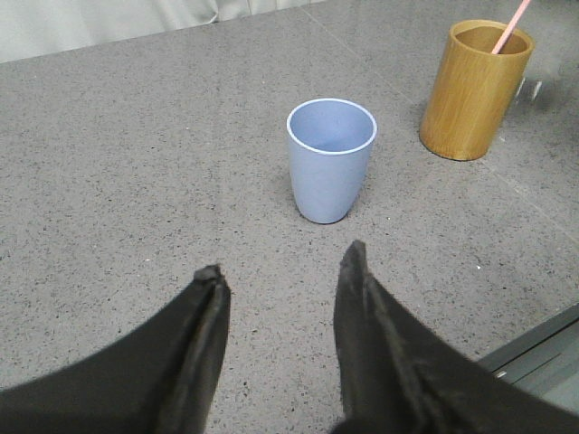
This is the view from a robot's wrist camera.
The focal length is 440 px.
Side to side, the width of the cup located at (477, 81) is about 8 cm.
